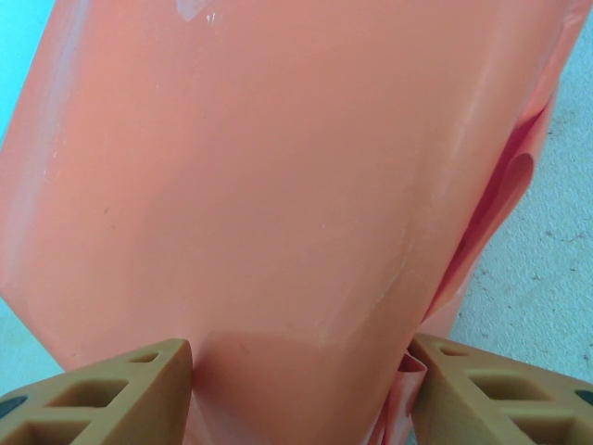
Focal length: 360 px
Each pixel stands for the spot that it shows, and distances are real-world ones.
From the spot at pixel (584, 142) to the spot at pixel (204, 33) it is 12.3 cm.
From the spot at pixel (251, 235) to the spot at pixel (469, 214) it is 4.7 cm.
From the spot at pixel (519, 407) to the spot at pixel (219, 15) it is 11.2 cm.
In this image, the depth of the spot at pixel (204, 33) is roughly 10.1 cm.
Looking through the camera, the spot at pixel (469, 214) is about 6.5 cm away.
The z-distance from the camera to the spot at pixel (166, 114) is 10.8 cm.
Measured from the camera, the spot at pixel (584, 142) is 11.5 cm away.
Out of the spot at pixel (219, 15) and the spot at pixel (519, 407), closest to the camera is the spot at pixel (519, 407).
